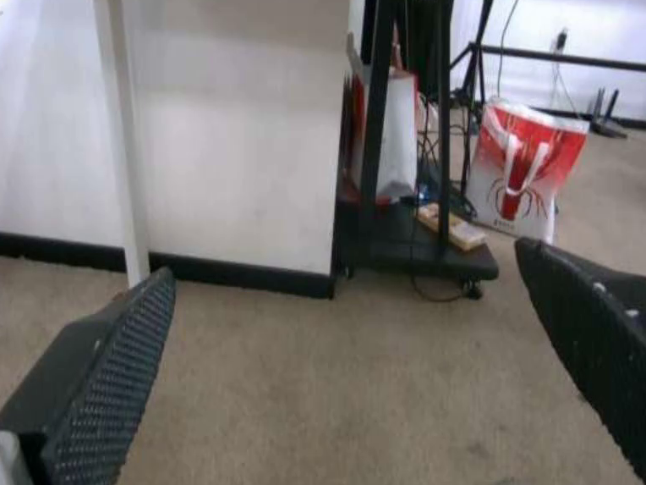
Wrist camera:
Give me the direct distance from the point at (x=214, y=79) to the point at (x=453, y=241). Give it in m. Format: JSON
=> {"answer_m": 0.668}
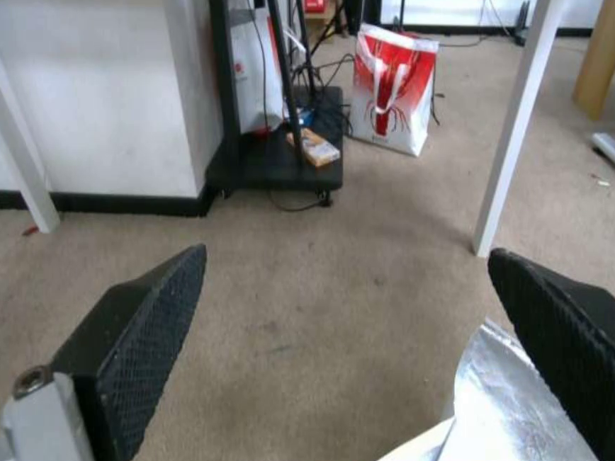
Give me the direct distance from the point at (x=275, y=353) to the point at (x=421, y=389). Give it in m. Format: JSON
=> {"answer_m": 0.294}
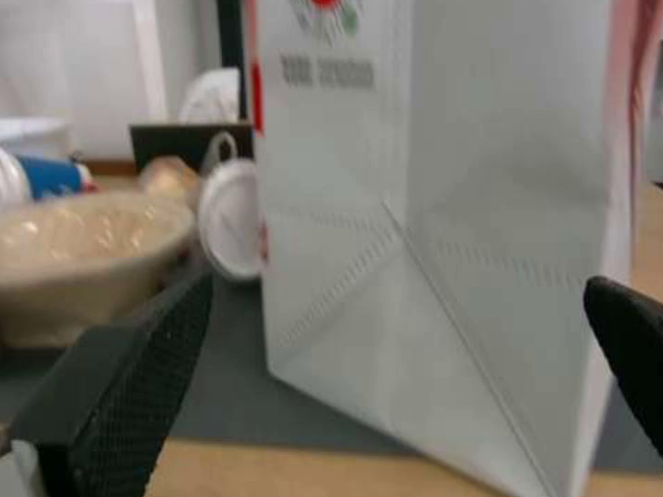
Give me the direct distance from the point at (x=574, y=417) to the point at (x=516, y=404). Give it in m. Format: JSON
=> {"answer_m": 0.026}
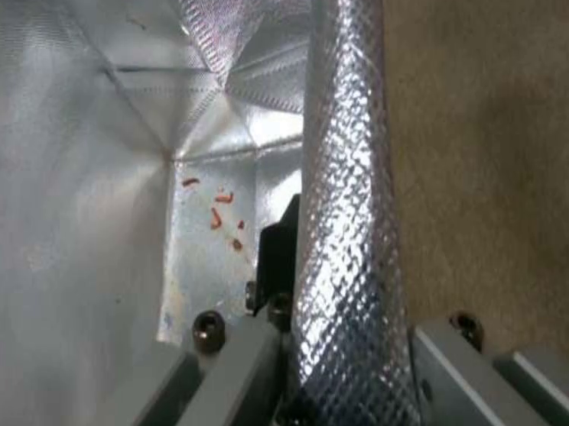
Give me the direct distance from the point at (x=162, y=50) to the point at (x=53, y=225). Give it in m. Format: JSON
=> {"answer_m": 0.113}
